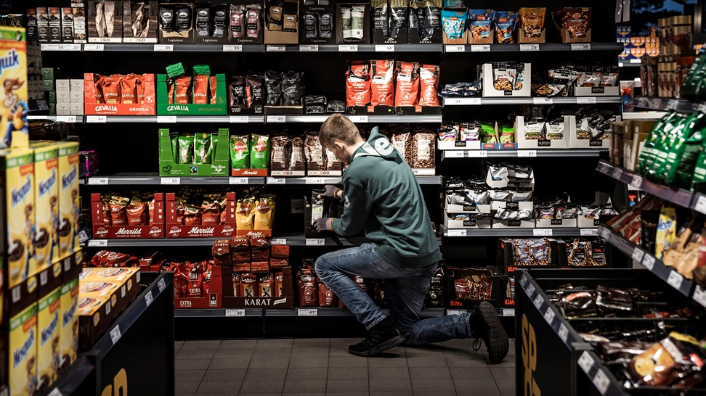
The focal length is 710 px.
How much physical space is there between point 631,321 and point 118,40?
3.90m

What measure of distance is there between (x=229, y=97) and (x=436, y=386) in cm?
250

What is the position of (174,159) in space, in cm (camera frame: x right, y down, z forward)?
(-129, -28, 512)

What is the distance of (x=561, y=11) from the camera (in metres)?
5.04

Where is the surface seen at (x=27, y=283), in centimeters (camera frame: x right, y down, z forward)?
(-85, 22, 185)

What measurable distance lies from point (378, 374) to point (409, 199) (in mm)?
1134

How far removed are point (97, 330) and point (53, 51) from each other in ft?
11.2

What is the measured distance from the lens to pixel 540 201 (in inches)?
206

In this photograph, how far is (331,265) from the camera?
4.73 metres

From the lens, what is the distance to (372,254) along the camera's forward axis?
4559mm

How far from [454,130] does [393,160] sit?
2.51 feet

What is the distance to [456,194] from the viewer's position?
16.7ft

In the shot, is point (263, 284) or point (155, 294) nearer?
point (155, 294)

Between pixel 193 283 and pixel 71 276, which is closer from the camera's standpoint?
pixel 71 276

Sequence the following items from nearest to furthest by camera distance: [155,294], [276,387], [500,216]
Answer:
[155,294], [276,387], [500,216]

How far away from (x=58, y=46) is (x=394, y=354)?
10.4ft

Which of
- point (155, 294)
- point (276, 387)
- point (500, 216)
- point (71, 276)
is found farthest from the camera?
point (500, 216)

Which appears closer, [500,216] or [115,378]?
[115,378]

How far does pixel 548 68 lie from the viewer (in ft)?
17.8

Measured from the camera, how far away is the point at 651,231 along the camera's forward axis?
9.27 ft

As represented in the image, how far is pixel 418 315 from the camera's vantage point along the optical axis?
190 inches

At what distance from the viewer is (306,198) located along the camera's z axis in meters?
5.18

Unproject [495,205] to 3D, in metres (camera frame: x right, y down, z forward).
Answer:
(1.03, 0.05, 5.07)
